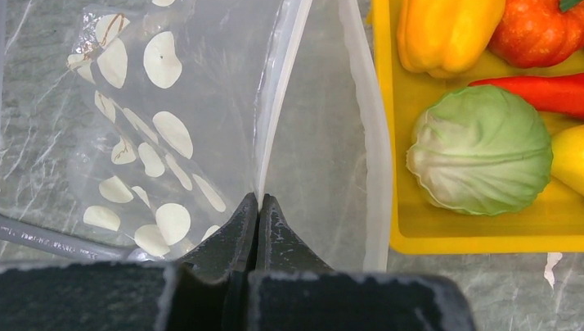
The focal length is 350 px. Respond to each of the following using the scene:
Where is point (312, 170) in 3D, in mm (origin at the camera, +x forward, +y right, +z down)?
(322, 18, 5)

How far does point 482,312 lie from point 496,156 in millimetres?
157

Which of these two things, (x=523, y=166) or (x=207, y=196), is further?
(x=207, y=196)

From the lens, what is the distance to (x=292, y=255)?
0.084m

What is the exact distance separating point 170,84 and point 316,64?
137mm

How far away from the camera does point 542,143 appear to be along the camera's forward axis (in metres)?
0.244

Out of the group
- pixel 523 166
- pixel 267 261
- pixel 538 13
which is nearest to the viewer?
pixel 267 261

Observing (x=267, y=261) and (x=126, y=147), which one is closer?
(x=267, y=261)

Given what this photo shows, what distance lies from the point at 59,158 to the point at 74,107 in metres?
0.050

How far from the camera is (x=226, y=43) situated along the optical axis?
0.324 meters

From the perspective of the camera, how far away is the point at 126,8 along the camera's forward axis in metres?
0.334

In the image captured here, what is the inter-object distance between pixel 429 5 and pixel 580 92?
0.474 ft

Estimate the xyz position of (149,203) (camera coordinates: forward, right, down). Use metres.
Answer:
(0.322, -0.132, 0.035)

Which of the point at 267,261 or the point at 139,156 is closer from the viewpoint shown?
the point at 267,261

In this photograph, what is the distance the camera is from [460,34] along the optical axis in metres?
0.269

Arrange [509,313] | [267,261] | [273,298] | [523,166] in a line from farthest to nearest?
[509,313], [523,166], [267,261], [273,298]

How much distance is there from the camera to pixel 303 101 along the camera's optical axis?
328mm

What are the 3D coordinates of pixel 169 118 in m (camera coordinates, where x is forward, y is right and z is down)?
(0.321, -0.113, -0.044)

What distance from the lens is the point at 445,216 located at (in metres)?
0.307

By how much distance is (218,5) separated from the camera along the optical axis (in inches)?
13.11

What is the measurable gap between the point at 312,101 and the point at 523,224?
21.4cm

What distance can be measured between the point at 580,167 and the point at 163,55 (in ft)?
1.193

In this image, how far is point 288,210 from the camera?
319 millimetres
